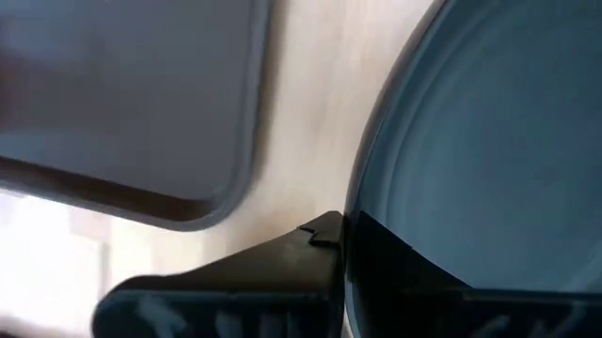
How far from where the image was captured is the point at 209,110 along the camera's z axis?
0.240 m

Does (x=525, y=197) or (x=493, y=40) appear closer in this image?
(x=493, y=40)

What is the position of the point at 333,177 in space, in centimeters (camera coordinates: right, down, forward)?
(2.4, 0.5, 24.0)

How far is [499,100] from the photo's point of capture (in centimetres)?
11.9

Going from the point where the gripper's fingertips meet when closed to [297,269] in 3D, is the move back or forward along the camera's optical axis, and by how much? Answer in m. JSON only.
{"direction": "back", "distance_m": 0.053}

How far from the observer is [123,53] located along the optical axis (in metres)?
0.239

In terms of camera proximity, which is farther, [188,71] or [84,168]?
[84,168]

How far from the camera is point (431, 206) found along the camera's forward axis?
0.127 metres

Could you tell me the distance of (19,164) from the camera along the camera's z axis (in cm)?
27.9

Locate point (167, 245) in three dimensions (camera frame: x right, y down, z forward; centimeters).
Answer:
(-12.5, 6.8, 28.0)

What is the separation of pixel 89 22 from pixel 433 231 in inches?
11.26

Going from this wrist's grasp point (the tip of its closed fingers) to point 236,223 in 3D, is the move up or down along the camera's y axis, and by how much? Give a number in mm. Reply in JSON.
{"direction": "down", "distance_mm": 26}

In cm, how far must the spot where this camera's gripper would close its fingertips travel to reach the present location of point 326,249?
3.6

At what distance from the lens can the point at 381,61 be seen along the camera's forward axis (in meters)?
0.214

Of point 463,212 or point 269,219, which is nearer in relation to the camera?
point 463,212

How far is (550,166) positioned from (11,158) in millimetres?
409

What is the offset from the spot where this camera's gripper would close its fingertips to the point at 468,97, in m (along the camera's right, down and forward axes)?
(0.054, -0.048, 0.007)

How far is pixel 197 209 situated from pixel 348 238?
7.57 inches

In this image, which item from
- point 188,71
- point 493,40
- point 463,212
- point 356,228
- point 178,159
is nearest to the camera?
point 356,228

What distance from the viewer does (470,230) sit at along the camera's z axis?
0.135 metres

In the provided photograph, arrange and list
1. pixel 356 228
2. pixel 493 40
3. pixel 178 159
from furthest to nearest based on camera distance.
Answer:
pixel 178 159, pixel 493 40, pixel 356 228

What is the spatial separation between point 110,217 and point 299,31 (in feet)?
0.772

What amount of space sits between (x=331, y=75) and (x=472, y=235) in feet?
0.465

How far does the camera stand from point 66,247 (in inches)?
11.72

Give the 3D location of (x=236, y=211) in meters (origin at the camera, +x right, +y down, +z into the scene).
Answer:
(-0.057, 0.034, 0.260)

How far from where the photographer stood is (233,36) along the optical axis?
0.223 meters

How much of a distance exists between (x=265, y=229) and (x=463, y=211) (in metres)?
0.167
